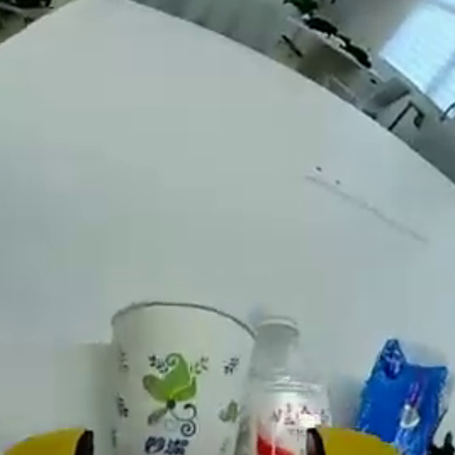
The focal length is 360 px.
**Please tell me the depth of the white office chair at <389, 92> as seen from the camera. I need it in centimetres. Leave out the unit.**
212.7

